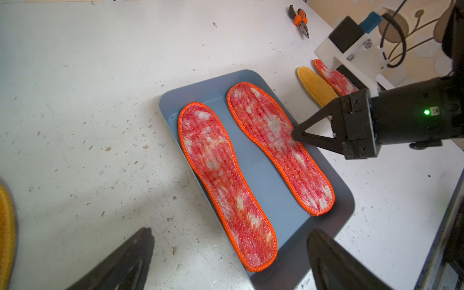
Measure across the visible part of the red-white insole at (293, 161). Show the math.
Actual span ≈ 24.6 cm
Endpoints: (235, 85), (330, 208)
Span in the image = √((330 − 235)² + (208 − 85)²) = 155 px
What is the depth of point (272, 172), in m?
0.258
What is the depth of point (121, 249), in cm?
7.4
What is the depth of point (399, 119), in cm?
16.3
